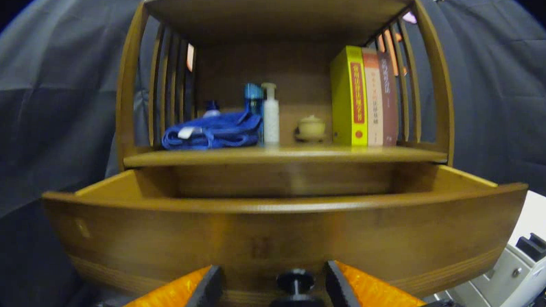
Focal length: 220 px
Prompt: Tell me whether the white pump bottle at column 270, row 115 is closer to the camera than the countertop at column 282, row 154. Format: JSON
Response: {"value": false}

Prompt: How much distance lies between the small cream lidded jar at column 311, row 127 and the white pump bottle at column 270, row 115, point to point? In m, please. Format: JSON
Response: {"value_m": 0.120}

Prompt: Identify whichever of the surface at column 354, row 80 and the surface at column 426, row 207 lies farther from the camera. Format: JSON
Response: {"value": "surface at column 354, row 80"}

